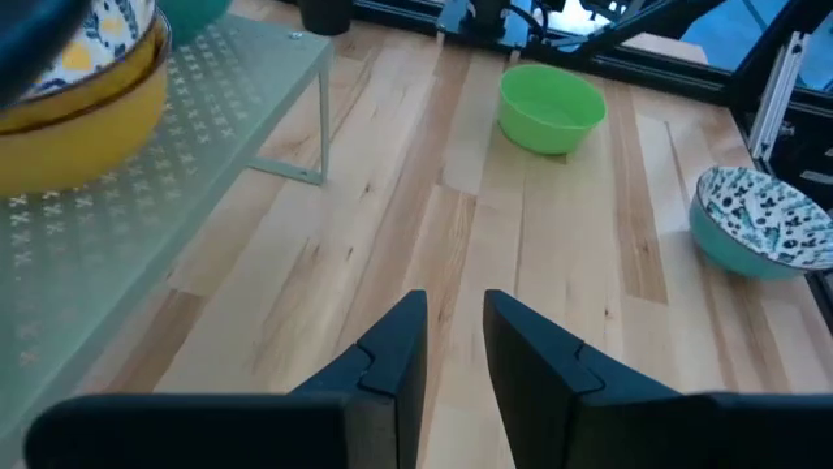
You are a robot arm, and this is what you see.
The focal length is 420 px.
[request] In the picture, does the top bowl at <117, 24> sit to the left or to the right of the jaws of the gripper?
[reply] left
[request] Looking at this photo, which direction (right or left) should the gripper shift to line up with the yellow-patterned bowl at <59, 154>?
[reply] left
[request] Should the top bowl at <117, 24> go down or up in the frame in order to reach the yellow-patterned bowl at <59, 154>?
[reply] down
